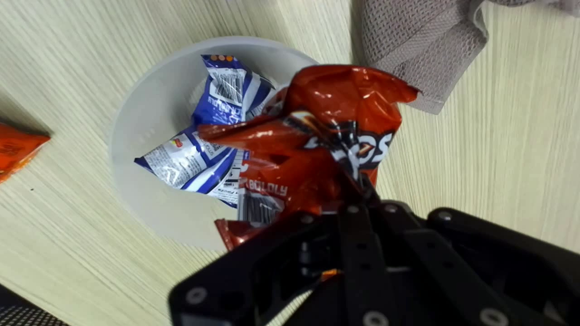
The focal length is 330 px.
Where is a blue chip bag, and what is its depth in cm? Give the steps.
Location: (196, 165)
Opposite edges: (181, 189), (256, 73)
Apparent span = √((256 - 181)² + (189 - 73)²) = 138 px
Actual span ≈ 11.8 cm
Depth = focal length × actual span / apparent span = 330 × 11.8 / 138 = 28.2 cm
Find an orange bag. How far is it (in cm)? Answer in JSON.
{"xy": [21, 144], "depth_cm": 29.1}
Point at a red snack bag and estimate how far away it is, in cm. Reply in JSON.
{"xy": [327, 123], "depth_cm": 14.6}
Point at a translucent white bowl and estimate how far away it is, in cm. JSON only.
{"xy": [180, 212], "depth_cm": 30.8}
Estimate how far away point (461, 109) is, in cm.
38.3
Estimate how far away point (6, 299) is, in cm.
43.2
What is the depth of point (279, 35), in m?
0.300
